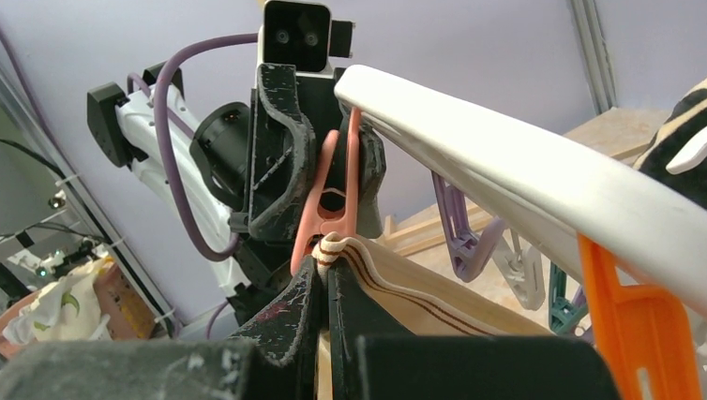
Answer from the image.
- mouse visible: No.
